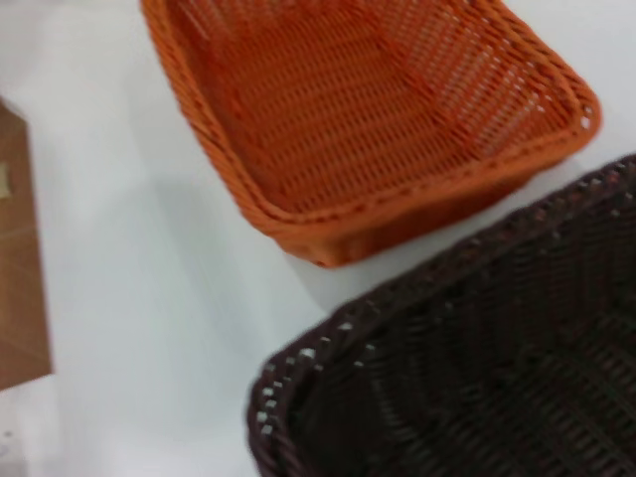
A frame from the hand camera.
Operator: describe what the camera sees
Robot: Two empty woven baskets, one orange and one dark brown or black, sit on a white surface, with part of a flat brown object at the left edge.
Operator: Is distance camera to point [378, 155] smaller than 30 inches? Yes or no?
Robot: Yes.
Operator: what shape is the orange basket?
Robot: Rectangular with rounded corners
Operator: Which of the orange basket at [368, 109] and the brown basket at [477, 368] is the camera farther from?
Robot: The orange basket.
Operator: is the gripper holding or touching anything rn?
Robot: No gripper visible, nothing seen held
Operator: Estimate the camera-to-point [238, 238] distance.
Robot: 15 inches.
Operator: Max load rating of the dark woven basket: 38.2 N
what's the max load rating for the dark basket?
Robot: The dark basket's max load rating is 38.2 N.
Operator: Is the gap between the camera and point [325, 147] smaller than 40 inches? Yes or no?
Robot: Yes.
